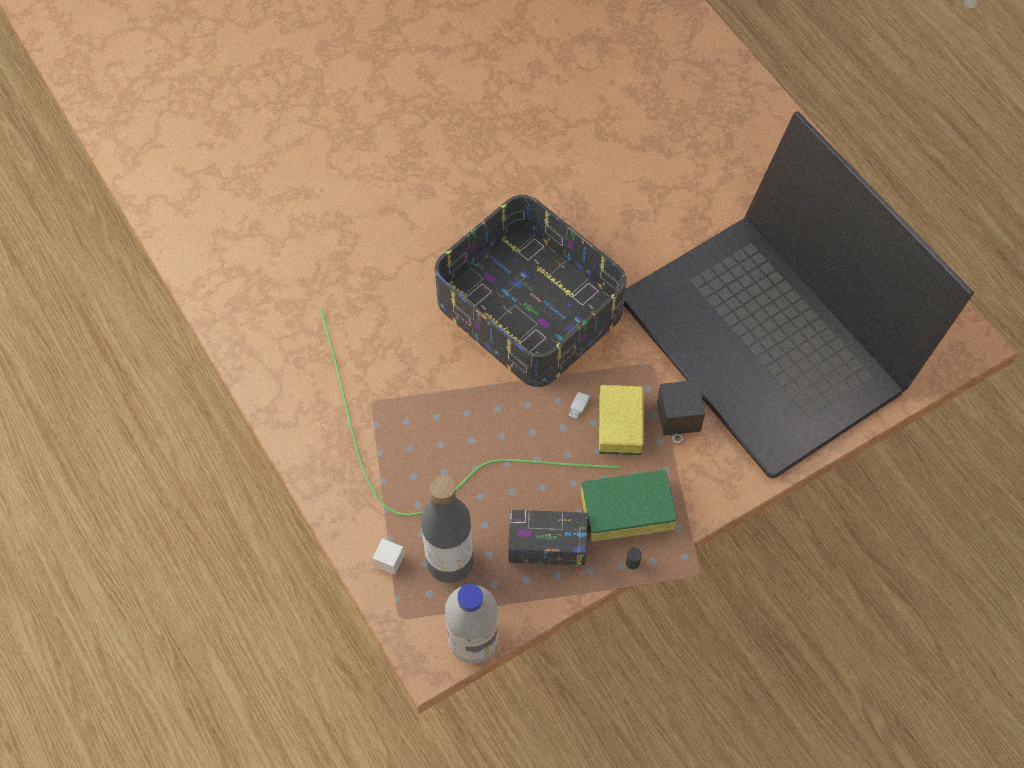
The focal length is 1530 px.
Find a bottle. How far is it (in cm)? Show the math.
Location: (446, 532)
Edge pixels: (422, 530), (470, 527)
Span in the image = sqrt((470 - 422)^2 + (530 - 527)^2) = 48 px
True span: about 5.7 cm
Depth = focal length * true span / span in the image = 1530 * 5.7 / 48 = 181.7 cm
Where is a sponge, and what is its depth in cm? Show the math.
Location: (621, 420)
Edge pixels: (620, 386), (620, 454)
Span in the image = 454 - 386 = 68 px
True span: about 9.3 cm
Depth = focal length * true span / span in the image = 1530 * 9.3 / 68 = 209.3 cm
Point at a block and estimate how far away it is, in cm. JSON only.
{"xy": [388, 556], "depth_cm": 193.3}
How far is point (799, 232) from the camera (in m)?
2.114
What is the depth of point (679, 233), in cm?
220.0
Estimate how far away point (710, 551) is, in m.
2.700
